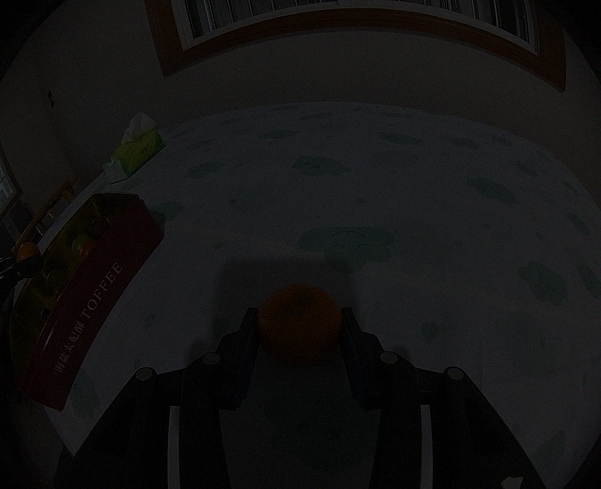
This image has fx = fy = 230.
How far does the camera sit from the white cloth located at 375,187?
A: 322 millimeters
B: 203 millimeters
B

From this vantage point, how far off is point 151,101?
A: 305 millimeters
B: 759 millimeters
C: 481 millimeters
B

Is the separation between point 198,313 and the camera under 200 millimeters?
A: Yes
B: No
A

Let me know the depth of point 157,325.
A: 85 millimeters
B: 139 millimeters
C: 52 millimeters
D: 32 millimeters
B

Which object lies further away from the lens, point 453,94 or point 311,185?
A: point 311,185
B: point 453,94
B

